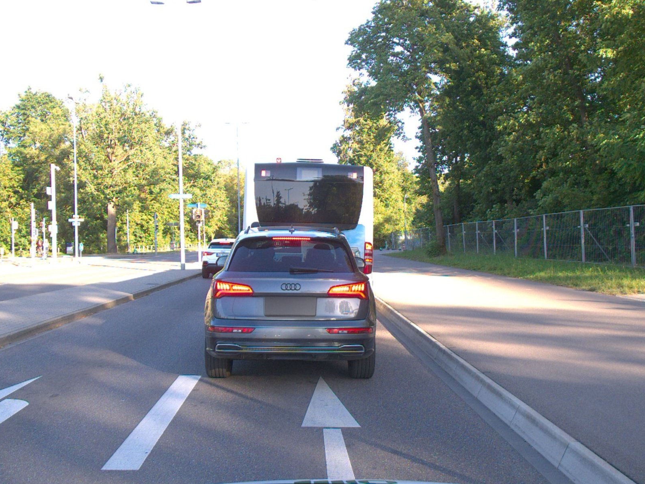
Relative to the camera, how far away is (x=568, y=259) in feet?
82.1

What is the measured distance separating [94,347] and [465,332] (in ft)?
17.3

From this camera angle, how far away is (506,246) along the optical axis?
36580 millimetres

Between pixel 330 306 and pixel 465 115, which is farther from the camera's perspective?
pixel 465 115

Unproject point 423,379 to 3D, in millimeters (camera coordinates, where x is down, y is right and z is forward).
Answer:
(1464, 1124, 7295)

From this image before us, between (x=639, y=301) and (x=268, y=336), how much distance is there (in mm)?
9057

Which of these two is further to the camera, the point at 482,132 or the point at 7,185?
the point at 7,185

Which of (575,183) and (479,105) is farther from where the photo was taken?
(479,105)

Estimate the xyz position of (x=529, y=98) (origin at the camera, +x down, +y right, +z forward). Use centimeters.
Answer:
(-726, 1099, 3466)

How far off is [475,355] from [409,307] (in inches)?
209

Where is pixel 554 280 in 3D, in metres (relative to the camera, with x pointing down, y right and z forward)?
(1.01, 6.48, 18.30)

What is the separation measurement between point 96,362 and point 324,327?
11.0 ft

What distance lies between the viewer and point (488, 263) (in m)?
26.7

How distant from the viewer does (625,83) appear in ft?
72.2

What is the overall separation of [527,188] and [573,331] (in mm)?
28582

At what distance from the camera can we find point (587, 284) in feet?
53.3

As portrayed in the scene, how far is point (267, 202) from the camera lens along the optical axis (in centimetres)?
1235

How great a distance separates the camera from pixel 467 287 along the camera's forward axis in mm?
17265

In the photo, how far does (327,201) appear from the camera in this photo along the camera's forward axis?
1242 centimetres

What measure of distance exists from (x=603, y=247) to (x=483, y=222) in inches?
667

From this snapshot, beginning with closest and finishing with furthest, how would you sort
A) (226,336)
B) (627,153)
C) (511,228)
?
(226,336), (627,153), (511,228)

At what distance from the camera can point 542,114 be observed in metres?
28.9

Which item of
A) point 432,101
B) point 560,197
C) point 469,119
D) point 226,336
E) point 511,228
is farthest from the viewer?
point 469,119
